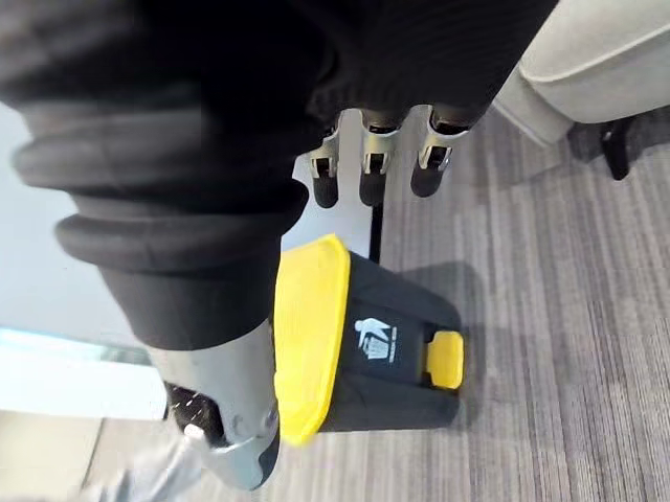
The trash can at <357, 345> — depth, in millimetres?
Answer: roughly 508 millimetres
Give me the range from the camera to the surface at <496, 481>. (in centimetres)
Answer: roughly 55.4 centimetres
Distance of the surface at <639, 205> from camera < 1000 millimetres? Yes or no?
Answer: yes
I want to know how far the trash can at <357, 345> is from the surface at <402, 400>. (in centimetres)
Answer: roughly 14.7 centimetres
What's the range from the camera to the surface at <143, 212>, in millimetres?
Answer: roughly 46 millimetres
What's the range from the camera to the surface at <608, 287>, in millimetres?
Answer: roughly 521 millimetres
